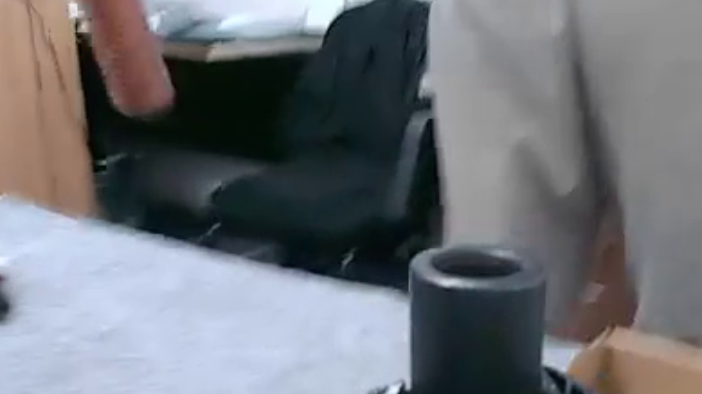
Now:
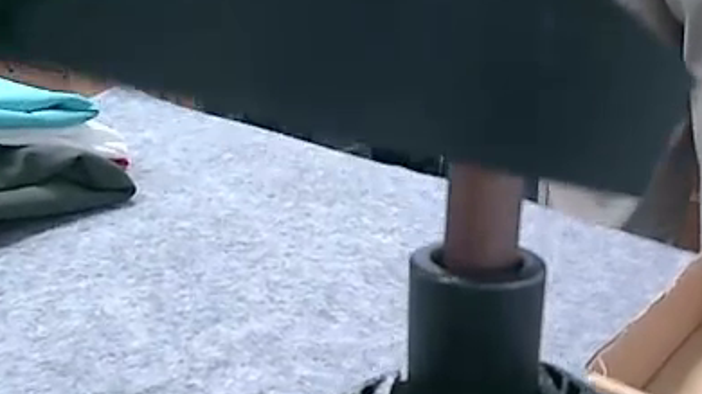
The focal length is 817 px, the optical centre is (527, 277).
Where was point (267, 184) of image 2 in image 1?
[157, 296]
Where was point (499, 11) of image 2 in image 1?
moved
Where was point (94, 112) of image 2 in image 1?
out of view
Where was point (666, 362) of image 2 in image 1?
out of view
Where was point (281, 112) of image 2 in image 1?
moved
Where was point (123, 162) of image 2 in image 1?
out of view
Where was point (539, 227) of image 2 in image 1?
hidden
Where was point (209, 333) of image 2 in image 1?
out of view
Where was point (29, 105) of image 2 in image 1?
out of view
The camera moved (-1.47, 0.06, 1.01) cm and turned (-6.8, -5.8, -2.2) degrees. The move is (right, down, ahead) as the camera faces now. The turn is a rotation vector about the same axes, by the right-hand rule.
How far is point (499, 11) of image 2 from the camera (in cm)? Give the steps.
Same point in image 1: it moved, so can't triangulate
Estimated depth ≈ 8.9 cm
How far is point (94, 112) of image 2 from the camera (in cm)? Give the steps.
Same point in image 1: out of view, so can't triangulate
Estimated depth ≈ 51.3 cm
